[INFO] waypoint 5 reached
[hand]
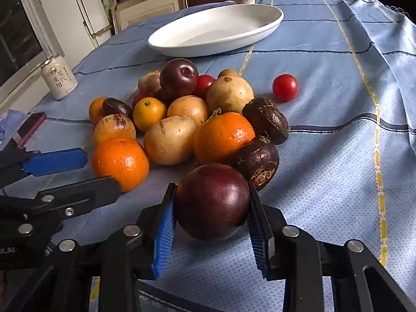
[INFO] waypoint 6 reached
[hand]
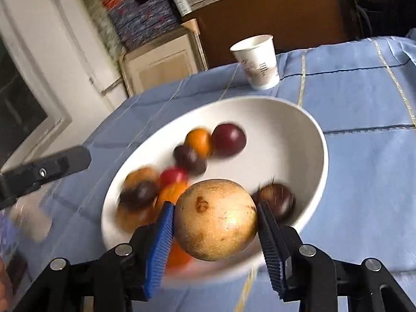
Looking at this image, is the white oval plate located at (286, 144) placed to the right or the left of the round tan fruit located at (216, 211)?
Right
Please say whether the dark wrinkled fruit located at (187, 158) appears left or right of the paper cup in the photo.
Left
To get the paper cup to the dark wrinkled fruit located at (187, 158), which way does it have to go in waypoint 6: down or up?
Down
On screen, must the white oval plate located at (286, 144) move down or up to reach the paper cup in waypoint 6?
Up
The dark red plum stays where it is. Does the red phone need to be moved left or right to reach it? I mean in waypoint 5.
Right
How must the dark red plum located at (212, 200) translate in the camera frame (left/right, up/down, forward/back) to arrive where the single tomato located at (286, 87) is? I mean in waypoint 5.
Right: 71 millimetres, up: 75 millimetres, forward: 110 millimetres
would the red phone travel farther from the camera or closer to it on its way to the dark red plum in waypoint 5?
Closer
